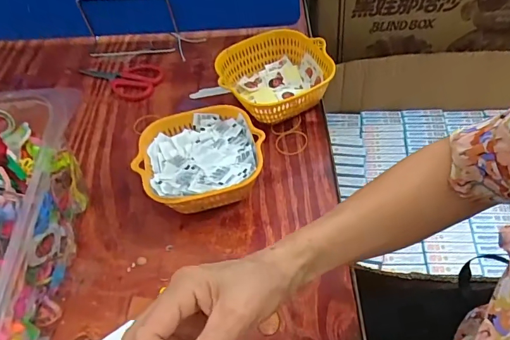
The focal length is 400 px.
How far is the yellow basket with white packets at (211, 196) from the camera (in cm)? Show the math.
Edge pixels: (130, 163), (263, 163)
Real size ≈ 16.4 cm
Size in pixels = 263 - 130 = 133 px
Depth = focal length * real size / size in pixels = 400 * 16.4 / 133 = 49.3 cm
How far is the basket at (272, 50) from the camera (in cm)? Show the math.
Edge pixels: (219, 85), (323, 38)
Real size ≈ 16.6 cm
Size in pixels = sqrt((323 - 219)^2 + (85 - 38)^2) = 114 px
Depth = focal length * real size / size in pixels = 400 * 16.6 / 114 = 58.2 cm
